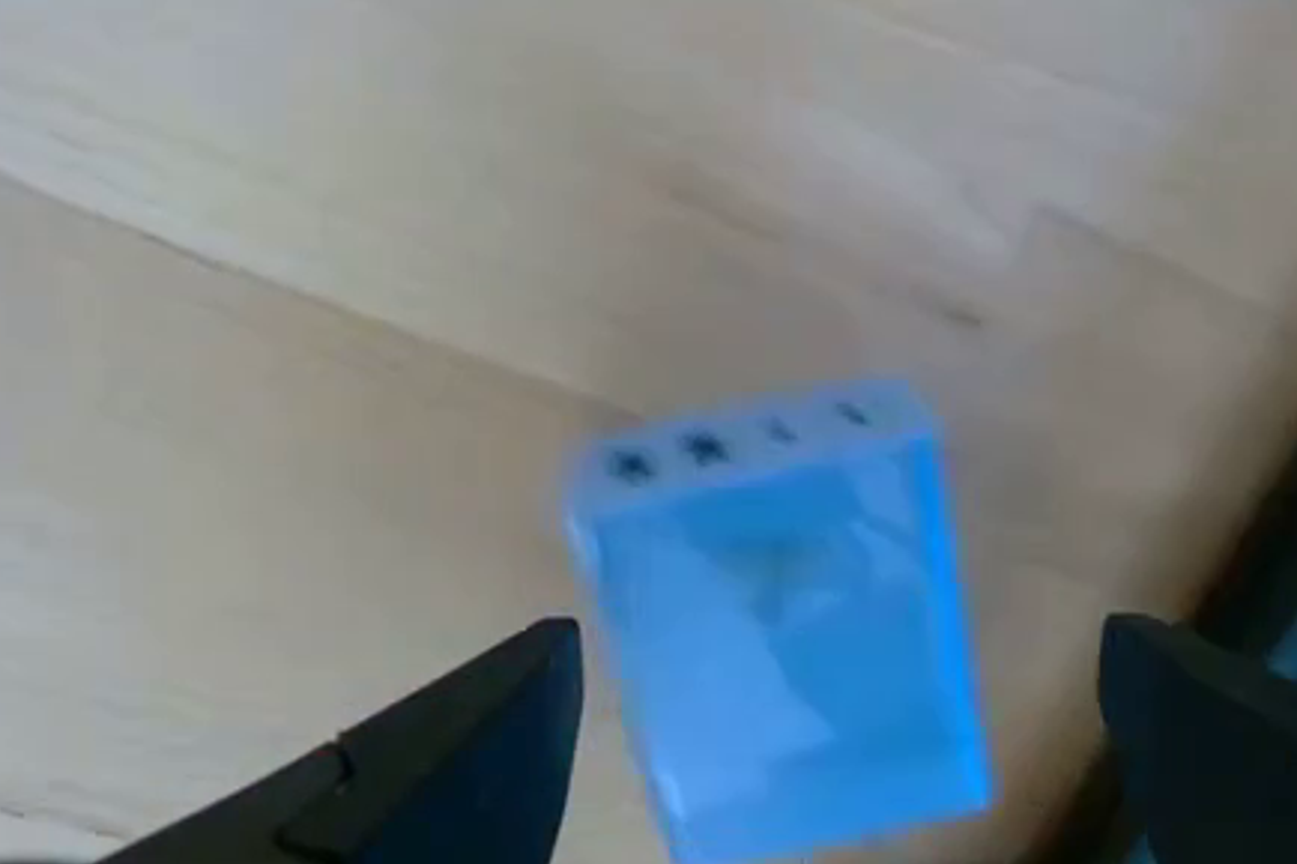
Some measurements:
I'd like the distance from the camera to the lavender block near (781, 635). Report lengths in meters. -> 0.122 m
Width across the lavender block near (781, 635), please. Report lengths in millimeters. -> 46 mm
